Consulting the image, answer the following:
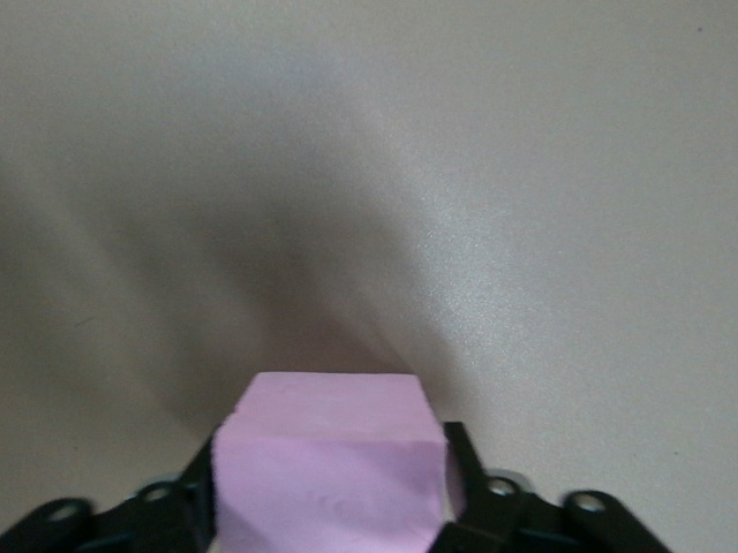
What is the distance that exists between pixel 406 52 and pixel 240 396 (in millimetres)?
145

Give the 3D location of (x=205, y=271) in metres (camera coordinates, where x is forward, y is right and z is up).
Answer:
(0.170, -0.063, 0.003)

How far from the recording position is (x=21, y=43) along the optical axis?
160 millimetres

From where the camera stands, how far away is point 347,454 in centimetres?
11.6

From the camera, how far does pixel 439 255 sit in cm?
17.0

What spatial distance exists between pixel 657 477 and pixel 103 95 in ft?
0.863

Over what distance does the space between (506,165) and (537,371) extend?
81mm

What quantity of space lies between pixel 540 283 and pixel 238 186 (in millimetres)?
121

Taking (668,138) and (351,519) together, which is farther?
(668,138)

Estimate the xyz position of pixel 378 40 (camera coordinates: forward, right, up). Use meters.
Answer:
(0.162, 0.003, 0.087)

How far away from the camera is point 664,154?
168 millimetres

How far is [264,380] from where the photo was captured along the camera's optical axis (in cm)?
16.3

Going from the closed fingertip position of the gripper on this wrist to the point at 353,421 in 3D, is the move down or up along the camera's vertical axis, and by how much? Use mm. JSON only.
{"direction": "up", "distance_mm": 19}

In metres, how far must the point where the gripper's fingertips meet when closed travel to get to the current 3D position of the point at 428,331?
0.052

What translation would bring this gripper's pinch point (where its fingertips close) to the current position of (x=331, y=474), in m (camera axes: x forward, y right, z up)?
(-0.048, 0.000, 0.008)

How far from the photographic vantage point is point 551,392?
0.176m

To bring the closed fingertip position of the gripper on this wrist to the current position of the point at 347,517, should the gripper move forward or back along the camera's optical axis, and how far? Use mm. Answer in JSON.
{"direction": "back", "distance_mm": 46}

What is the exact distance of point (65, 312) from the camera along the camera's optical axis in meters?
0.170

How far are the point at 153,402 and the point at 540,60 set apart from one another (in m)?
0.197

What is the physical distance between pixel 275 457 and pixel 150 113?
131 millimetres

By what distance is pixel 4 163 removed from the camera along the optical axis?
16.4 cm

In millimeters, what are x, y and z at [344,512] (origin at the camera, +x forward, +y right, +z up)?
(117, -7, -62)

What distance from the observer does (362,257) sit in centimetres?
17.0

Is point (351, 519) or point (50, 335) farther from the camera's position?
point (50, 335)
